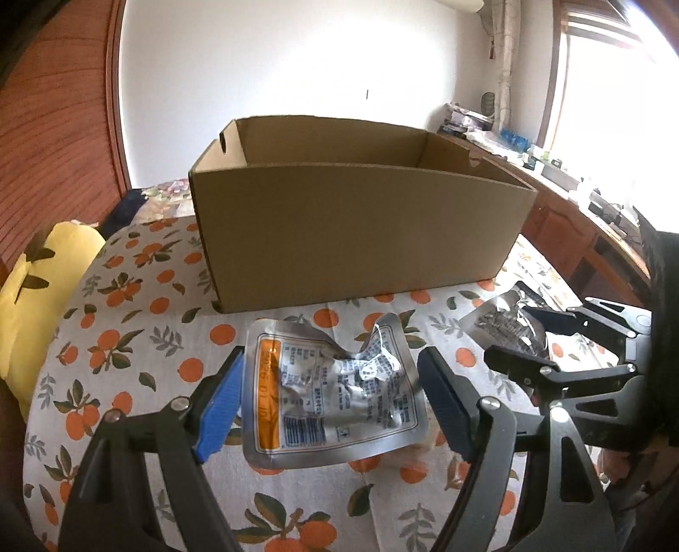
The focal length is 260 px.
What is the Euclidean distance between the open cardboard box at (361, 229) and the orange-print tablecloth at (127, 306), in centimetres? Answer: About 22.8 centimetres apart.
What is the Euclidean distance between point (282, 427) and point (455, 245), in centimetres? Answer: About 20.1 centimetres apart.
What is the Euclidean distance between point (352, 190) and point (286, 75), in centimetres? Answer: About 183.7 centimetres apart.
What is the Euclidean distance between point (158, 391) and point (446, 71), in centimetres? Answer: About 243.7 centimetres apart.
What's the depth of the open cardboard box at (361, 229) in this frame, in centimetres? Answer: 17.8 centimetres.
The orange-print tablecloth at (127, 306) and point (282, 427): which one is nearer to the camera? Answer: Looks like point (282, 427).
